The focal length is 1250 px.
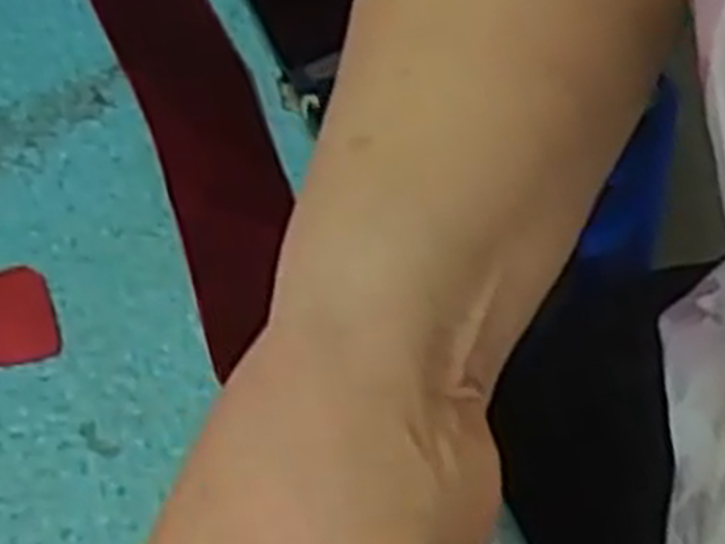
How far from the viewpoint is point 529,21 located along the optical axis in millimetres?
288

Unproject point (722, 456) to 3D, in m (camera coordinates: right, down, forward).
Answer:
(0.094, 0.048, 0.333)

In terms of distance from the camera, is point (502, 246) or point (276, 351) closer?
point (276, 351)

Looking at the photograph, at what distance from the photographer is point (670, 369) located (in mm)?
365

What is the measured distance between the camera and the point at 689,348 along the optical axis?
363 mm

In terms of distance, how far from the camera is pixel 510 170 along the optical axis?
0.278m

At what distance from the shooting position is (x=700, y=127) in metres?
0.501

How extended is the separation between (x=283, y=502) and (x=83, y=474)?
5.85 inches

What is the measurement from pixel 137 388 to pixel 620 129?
0.522 feet

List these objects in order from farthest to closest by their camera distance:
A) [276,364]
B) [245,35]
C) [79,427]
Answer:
[245,35] > [79,427] > [276,364]

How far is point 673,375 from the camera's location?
364mm

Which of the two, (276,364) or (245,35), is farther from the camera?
(245,35)

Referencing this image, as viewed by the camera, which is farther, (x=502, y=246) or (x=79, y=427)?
(x=79, y=427)

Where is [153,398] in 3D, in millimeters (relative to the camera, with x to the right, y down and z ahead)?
(-61, 36, 370)

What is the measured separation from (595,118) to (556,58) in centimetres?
2.1

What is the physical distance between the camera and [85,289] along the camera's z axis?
38.9 centimetres

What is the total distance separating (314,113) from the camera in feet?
1.390

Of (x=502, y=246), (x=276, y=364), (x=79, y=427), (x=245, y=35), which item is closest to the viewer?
(x=276, y=364)

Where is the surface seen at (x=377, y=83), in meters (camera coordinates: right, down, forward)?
(0.003, -0.043, 0.282)

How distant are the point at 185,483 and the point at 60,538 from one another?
12.9 cm

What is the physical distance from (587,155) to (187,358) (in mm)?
139

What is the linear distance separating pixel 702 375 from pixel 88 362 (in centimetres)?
17.7

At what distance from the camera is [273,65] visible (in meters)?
0.430
